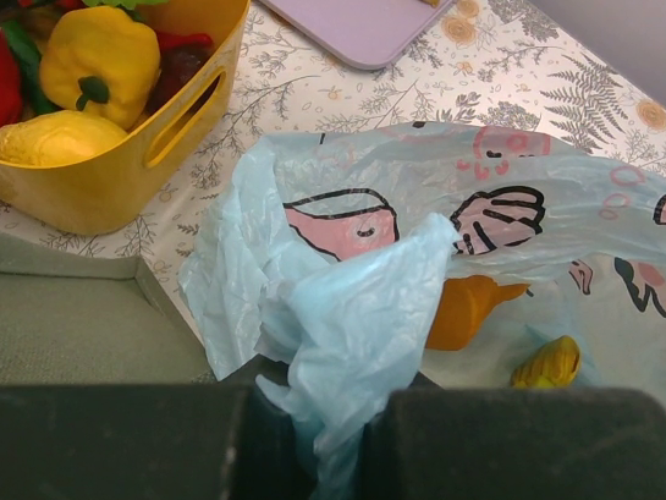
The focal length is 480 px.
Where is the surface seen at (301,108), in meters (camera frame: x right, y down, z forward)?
(-0.028, -0.125, 0.424)

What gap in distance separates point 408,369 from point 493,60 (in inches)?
19.63

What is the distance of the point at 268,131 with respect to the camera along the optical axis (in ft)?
1.335

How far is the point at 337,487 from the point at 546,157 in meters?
0.184

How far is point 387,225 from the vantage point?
0.702 feet

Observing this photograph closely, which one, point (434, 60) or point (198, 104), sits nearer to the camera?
point (198, 104)

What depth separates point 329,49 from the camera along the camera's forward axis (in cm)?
44.9

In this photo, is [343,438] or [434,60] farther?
[434,60]

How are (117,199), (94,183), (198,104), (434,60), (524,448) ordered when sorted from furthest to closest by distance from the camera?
(434,60) → (198,104) → (117,199) → (94,183) → (524,448)

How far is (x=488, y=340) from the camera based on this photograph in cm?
33.9

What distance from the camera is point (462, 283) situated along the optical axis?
267 millimetres

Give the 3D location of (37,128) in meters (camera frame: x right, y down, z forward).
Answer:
(-0.180, -0.073, 0.290)

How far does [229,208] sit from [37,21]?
0.319 metres

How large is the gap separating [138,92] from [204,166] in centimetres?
7.4

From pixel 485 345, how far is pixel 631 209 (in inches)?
6.66

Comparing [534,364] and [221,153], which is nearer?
[534,364]

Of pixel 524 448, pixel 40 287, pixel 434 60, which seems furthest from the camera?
pixel 434 60

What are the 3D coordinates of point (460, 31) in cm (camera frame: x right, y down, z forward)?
(13.7, -23.5, 50.7)

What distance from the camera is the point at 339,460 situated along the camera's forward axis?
7.3cm

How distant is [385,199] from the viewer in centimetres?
21.7

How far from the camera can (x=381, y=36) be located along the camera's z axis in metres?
0.474

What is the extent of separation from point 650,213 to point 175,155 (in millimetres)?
286

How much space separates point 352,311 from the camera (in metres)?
0.083
